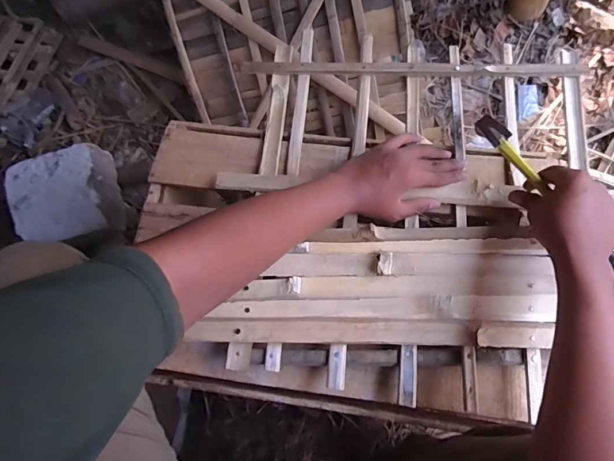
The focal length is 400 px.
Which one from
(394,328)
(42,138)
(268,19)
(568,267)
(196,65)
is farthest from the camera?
(42,138)

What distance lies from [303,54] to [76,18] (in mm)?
776

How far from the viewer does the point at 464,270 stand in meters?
0.466

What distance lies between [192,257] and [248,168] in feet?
0.923

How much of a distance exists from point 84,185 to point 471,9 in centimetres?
97.2

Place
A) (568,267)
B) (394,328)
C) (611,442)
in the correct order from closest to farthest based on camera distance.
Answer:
1. (611,442)
2. (568,267)
3. (394,328)

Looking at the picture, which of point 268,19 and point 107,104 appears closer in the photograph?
point 268,19

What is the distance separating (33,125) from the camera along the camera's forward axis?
0.960 meters

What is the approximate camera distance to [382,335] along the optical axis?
1.494 ft

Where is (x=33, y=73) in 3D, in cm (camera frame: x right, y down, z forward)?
(-65.1, -37.8, 100.6)

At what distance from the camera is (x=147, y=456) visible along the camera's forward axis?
0.490 m

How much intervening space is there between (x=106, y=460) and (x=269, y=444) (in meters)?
0.397

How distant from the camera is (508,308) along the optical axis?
44.6 centimetres

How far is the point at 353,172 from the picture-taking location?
490mm

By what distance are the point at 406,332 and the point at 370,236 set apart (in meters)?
0.121

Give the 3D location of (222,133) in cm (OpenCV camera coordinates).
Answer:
(-12.4, -14.7, 60.5)

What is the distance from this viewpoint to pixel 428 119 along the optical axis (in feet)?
2.575

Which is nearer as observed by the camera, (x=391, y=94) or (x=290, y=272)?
(x=290, y=272)

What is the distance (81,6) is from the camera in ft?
3.416

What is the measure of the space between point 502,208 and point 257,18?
0.614 metres

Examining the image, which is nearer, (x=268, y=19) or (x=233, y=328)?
(x=233, y=328)

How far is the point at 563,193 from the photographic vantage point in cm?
39.0

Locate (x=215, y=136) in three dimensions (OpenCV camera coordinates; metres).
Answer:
(-0.133, -0.141, 0.600)
